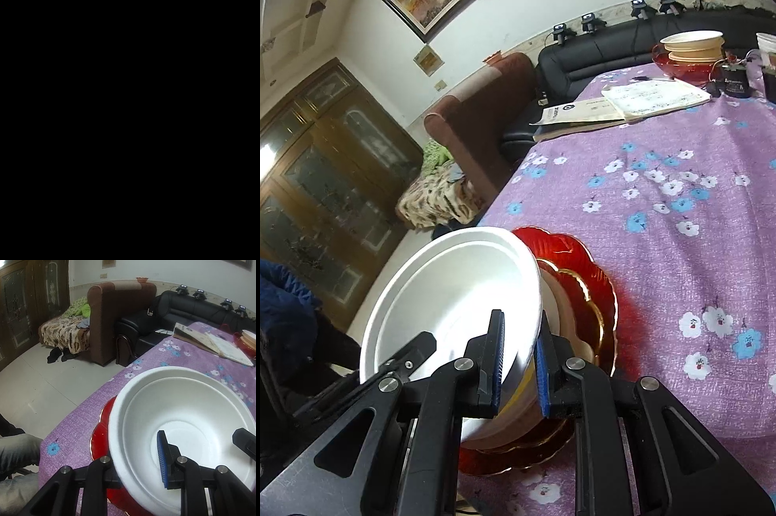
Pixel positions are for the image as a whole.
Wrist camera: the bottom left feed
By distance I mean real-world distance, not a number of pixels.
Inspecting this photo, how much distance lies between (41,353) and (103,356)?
1267mm

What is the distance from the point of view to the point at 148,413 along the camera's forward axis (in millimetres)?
124

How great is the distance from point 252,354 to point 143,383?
546 millimetres

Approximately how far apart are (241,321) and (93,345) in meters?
1.598

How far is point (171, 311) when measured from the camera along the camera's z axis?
128.5 centimetres

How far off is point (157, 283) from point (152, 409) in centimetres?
191.6

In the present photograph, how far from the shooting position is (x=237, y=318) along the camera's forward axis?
36.48 inches

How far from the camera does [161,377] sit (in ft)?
0.417

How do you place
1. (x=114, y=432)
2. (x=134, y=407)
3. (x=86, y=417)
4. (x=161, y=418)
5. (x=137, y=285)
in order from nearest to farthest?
(x=114, y=432), (x=134, y=407), (x=161, y=418), (x=86, y=417), (x=137, y=285)

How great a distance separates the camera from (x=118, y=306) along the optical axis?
3.650 feet

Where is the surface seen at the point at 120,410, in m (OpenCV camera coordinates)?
(-0.006, 0.016, 0.093)

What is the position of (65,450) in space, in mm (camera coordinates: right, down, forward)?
(-85, 80, 150)

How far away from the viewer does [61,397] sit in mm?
1198

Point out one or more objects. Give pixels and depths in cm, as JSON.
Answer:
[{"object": "open book", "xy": [216, 345], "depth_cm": 37.8}, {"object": "red plate", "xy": [99, 439], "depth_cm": 12.6}, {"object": "white bowl", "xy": [181, 425], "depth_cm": 13.4}]

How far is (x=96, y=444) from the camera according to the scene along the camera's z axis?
12.2 cm

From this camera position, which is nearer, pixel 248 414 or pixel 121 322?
pixel 248 414

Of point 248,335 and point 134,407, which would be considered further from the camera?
point 248,335

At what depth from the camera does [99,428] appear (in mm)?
135
